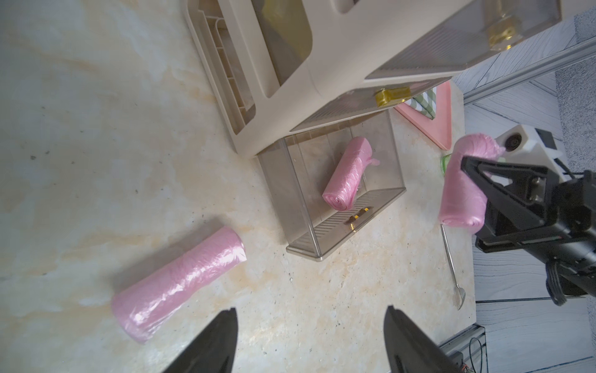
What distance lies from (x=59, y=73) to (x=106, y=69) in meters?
0.028

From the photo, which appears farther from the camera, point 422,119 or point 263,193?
point 422,119

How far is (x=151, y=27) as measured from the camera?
0.193 metres

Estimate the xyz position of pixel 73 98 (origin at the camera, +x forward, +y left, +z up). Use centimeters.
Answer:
(15.9, 17.7, 7.1)

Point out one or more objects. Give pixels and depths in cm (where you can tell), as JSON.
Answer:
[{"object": "carried roll", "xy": [464, 187], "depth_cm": 20.5}, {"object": "bottom drawer", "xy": [322, 238]}]

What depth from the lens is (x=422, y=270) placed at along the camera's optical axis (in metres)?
0.451

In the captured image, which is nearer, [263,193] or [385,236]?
[263,193]

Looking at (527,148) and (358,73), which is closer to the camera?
(358,73)

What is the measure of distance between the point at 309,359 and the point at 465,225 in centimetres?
23.2

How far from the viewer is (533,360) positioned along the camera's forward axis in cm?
57.3

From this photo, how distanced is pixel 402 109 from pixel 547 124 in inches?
20.08

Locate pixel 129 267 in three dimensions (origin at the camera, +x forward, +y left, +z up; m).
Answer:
(0.169, 0.143, -0.053)

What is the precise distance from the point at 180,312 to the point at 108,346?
49 mm

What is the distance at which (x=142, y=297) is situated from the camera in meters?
0.153

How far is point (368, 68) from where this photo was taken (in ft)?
0.333

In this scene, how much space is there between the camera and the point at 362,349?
0.320 m

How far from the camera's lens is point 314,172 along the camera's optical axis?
295mm

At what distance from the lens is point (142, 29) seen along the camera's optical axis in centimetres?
18.9
